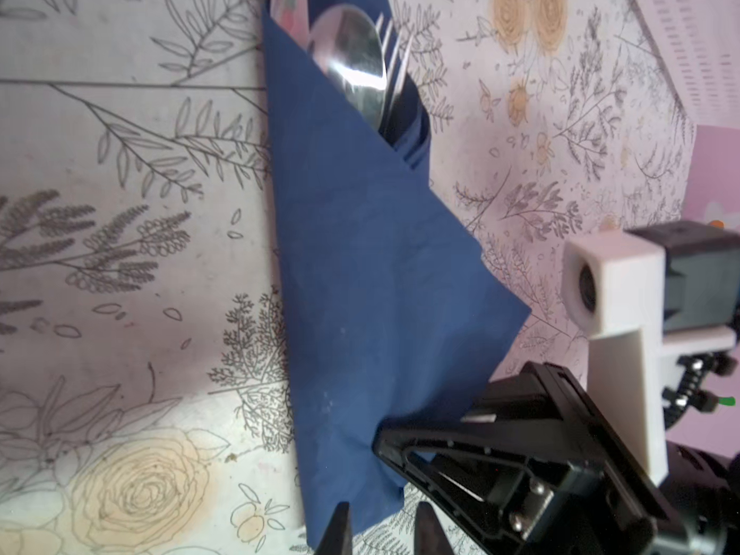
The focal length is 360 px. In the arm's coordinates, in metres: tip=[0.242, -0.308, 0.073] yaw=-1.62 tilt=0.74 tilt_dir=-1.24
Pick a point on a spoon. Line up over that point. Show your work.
Spoon: pixel (345, 50)
Going straight down, the gripper lands at: (279, 428)
Error right in the image ≈ 0.030 m
Error up in the image ≈ 0.129 m
Image right, in the arm's axes = (cos(yaw), sin(yaw)) = (cos(-1.62), sin(-1.62)) = (-0.049, -0.999)
Image up, in the arm's axes = (-sin(yaw), cos(yaw)) = (0.999, -0.049)
Move = error right × image right + error up × image up = 0.030 × (-0.049, -0.999) + 0.129 × (0.999, -0.049) = (0.127, -0.036) m
Goal = tip + move = (0.242, -0.308) + (0.127, -0.036) = (0.369, -0.344) m
Length of the move = √(0.127² + (-0.036)²) = 0.132 m
Already lined up (within 0.02 m)? 0.132 ≥ 0.02, so no
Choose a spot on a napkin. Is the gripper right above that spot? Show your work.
Napkin: pixel (402, 319)
Going straight down, the gripper lands at: (279, 428)
Error right in the image ≈ 0.048 m
Error up in the image ≈ 0.036 m
Image right, in the arm's axes = (cos(yaw), sin(yaw)) = (cos(-1.62), sin(-1.62)) = (-0.049, -0.999)
Image up, in the arm's axes = (-sin(yaw), cos(yaw)) = (0.999, -0.049)
Move = error right × image right + error up × image up = 0.048 × (-0.049, -0.999) + 0.036 × (0.999, -0.049) = (0.034, -0.050) m
Goal = tip + move = (0.242, -0.308) + (0.034, -0.050) = (0.276, -0.358) m
Length of the move = √(0.034² + (-0.050)²) = 0.060 m
Lined up (within 0.02 m)? 0.060 ≥ 0.02, so no
